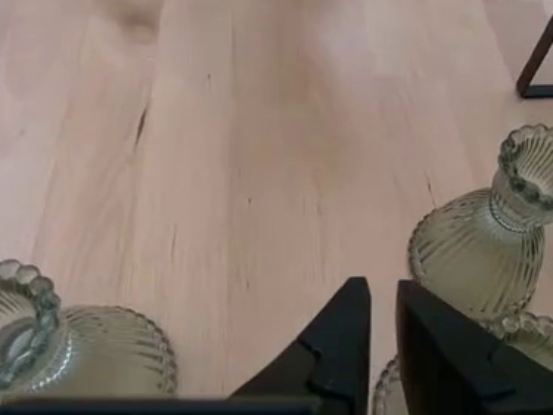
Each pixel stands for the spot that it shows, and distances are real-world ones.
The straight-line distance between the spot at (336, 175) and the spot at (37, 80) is 7.5 inches.
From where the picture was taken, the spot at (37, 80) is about 12.2 inches away.
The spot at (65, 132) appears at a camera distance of 11.4 inches.
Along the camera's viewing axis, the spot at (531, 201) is 6.5 inches out.
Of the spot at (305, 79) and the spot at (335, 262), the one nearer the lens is the spot at (335, 262).
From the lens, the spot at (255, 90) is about 12.0 inches away.
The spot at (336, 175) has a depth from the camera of 10.7 inches.
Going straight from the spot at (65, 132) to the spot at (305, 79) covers 5.7 inches.
